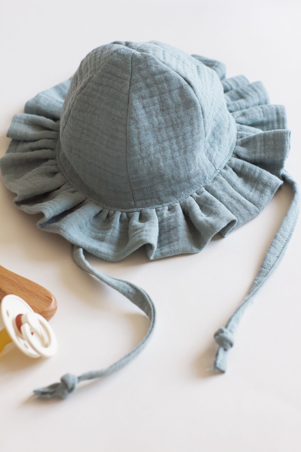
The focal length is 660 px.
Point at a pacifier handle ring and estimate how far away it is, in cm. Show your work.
Location: (34, 342)
Edges: (26, 322), (52, 354)
Size in the image = √((52 - 26)² + (354 - 322)²) = 41 px
Real size ≈ 3.3 cm
Distance from the camera = focal length · real size / size in the image = 660 · 3.3 / 41 = 53.1 cm
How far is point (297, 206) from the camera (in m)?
0.625
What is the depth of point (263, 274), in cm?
57.7
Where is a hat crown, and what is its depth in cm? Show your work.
Location: (143, 125)
Edges: (59, 151), (224, 101)
Size in the image = √((224 - 59)² + (151 - 101)²) = 172 px
Real size ≈ 15.7 cm
Distance from the camera = focal length · real size / size in the image = 660 · 15.7 / 172 = 60.2 cm
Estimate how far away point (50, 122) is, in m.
0.708
